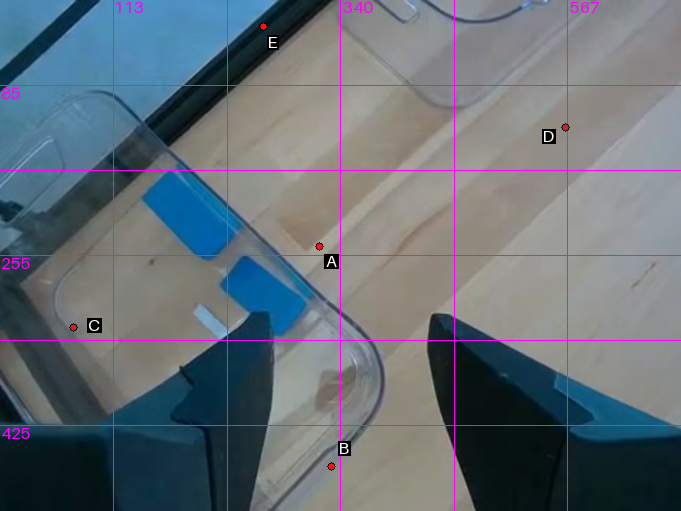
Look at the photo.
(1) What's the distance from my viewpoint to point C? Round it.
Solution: 35 centimeters
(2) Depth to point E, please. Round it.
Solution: 38 centimeters
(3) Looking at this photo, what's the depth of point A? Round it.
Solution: 35 centimeters
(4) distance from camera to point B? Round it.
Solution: 30 centimeters
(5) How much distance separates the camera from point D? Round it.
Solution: 35 centimeters
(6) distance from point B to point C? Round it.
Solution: 23 centimeters
